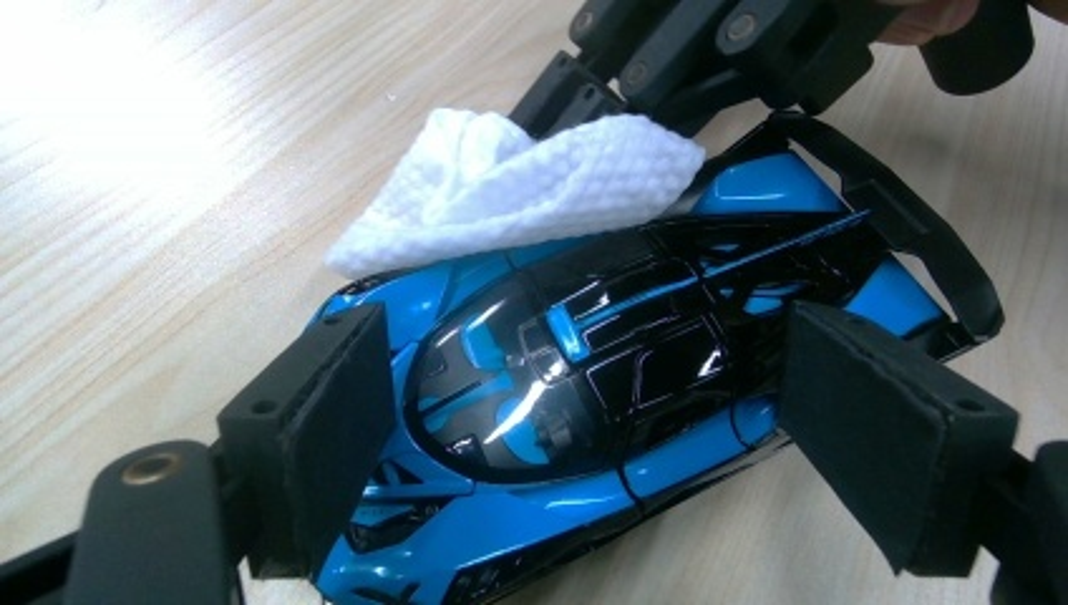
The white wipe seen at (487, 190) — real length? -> 3 in.
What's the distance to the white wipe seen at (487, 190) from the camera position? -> 4 in.
